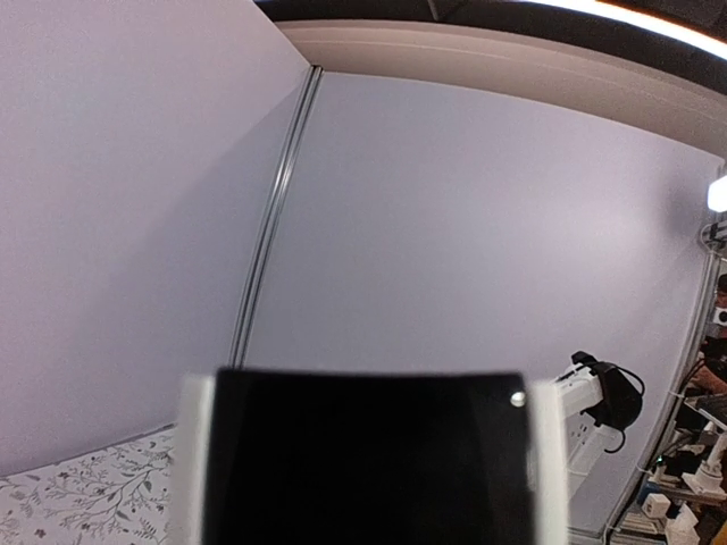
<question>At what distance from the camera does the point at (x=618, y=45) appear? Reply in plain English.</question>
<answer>Somewhere near 71.1 inches.</answer>
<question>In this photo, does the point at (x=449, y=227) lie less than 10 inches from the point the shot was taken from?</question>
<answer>Nope</answer>
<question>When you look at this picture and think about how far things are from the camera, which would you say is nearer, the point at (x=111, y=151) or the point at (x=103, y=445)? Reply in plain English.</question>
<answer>The point at (x=111, y=151) is closer.</answer>
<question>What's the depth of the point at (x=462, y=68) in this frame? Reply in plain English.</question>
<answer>The point at (x=462, y=68) sits about 87.3 inches away.</answer>
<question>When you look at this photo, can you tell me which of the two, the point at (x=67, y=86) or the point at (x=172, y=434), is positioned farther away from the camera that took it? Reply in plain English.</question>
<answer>The point at (x=172, y=434) is further.</answer>
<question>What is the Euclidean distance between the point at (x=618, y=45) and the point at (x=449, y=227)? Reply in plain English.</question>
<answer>Somewhere around 86.5 inches.</answer>
